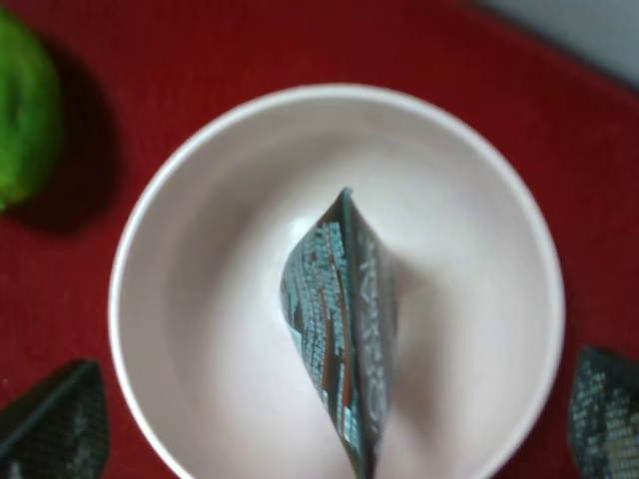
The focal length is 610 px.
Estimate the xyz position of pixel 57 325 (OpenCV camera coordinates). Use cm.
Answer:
(-12.1, 3.9, 28.1)

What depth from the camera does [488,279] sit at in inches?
9.38

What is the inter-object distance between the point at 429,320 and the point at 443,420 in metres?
0.04

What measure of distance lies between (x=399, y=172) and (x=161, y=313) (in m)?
0.11

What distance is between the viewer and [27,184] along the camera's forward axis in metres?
0.24

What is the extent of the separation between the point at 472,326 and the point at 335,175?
0.08m

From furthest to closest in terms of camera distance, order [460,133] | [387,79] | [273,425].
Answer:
1. [387,79]
2. [273,425]
3. [460,133]

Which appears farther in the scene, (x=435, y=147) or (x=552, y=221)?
(x=552, y=221)

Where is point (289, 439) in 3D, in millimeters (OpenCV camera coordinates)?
(-13, 82, 252)

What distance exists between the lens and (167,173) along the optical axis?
0.20m

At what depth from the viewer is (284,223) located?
269 millimetres

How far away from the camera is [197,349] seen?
0.25 m

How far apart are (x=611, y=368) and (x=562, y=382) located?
0.21 metres

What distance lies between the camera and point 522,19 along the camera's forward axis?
10.77 inches

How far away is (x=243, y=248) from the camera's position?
0.873 feet

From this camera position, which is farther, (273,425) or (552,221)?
(552,221)

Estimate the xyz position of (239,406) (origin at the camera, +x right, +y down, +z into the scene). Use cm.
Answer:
(-3.4, 6.9, 25.3)

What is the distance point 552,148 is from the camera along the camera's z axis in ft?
0.91

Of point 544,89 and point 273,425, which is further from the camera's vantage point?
point 544,89

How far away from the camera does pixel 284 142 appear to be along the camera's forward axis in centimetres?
22.8

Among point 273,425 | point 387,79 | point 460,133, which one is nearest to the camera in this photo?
point 460,133

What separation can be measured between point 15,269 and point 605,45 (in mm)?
285

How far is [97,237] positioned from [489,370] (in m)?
0.18
